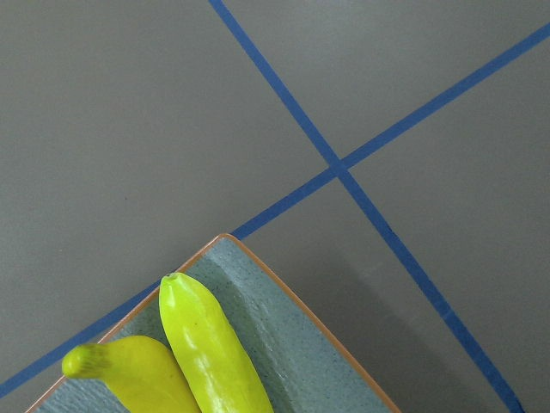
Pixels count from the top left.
Checking: how far is the spot at pixel [308, 136] from the spot at pixel [359, 70] in cm? Number only. Answer: 7.5
Which of these is closer to the viewer: the spot at pixel [308, 136] or the spot at pixel [219, 257]? Answer: spot at pixel [219, 257]
Compare the depth of the spot at pixel [105, 66] and the spot at pixel [333, 305]. Which is farther? Answer: spot at pixel [105, 66]
what is distance of the spot at pixel [137, 131] to the camera
Give it in cm. Number only. Answer: 36.3
From this vantage point, how far off is the spot at pixel [265, 25] in cm? Number only. Answer: 37.0
Range to the spot at pixel [359, 70] in cm? Number only. Answer: 34.8
